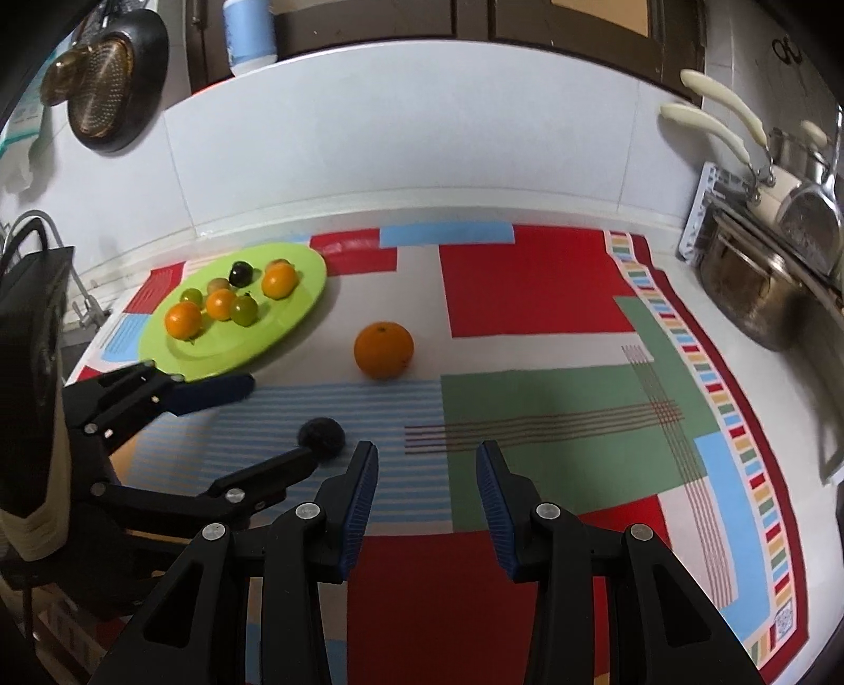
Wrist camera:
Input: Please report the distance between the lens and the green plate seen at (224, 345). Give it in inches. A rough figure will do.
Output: 10 inches
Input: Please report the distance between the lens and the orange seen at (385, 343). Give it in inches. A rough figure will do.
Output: 8 inches
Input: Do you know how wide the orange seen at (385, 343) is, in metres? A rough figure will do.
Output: 0.04 metres
